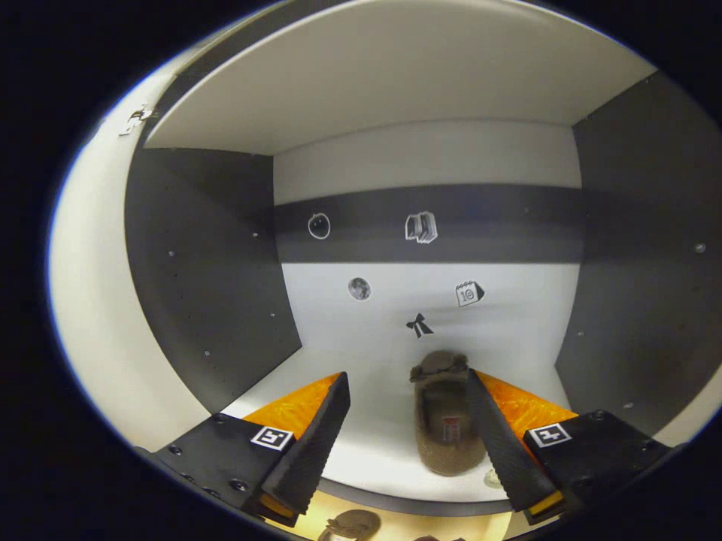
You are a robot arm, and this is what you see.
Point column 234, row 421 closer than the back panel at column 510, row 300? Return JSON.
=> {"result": true}
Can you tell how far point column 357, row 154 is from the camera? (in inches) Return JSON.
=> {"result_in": 13.1}
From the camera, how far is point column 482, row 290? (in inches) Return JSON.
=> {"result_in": 12.1}
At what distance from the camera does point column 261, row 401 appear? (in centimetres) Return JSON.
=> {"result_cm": 30.9}
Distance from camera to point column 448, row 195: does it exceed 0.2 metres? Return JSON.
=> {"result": true}
